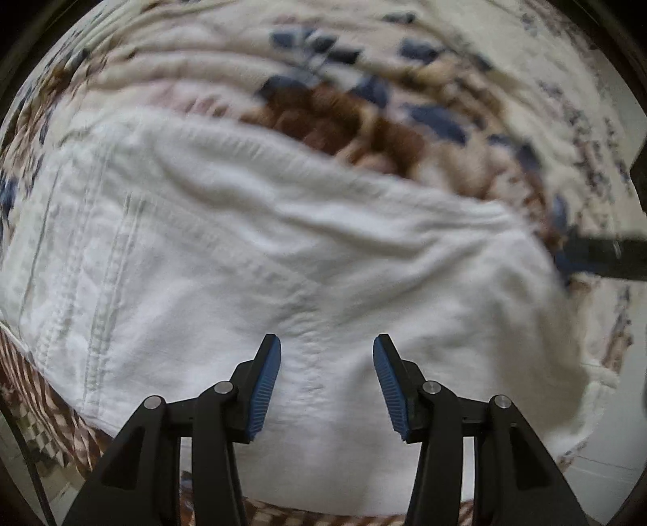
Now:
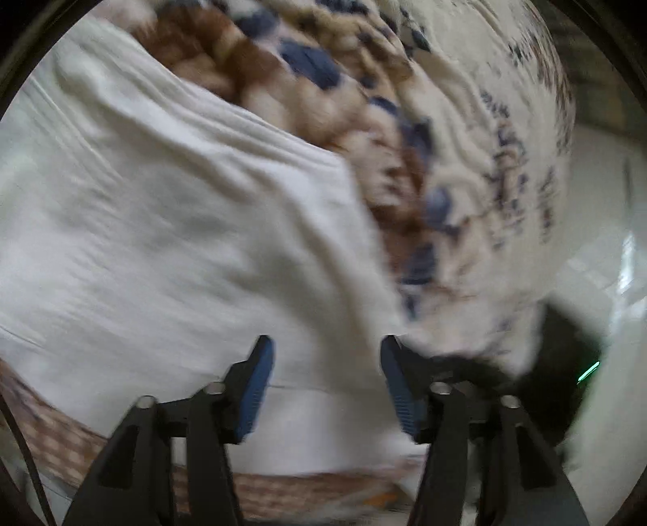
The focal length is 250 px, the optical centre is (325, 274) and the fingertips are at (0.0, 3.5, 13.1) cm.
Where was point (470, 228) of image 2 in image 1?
[583, 219]
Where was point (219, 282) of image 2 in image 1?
[433, 350]
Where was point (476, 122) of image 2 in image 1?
[550, 117]
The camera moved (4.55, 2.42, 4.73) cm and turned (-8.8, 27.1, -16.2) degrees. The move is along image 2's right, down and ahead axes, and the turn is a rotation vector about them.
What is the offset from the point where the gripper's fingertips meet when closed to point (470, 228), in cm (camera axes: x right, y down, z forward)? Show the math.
Same point in image 1: (583, 219)
Lens distortion: too large to triangulate
Depth by eye: about 21.9 cm
Right of the camera: about 14.7 cm
Down from the camera: about -4.7 cm
From the fingertips = (right, down, depth) - fingertips = (14.7, -4.7, 21.9) - (0.0, 3.5, 13.1) = (14.7, -8.2, 8.8) cm
Would the fingertips close on that exact spot? no
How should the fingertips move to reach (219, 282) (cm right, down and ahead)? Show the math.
Same point in image 1: (433, 350)
Lens distortion: too large to triangulate
Depth by eye: about 13.1 cm
Right of the camera: about -5.9 cm
Down from the camera: about 0.4 cm
From the fingertips = (right, down, depth) - fingertips = (-5.9, 0.4, 13.1) - (0.0, 3.5, 13.1) = (-5.9, -3.1, 0.0) cm
Would the fingertips close on that exact spot? no
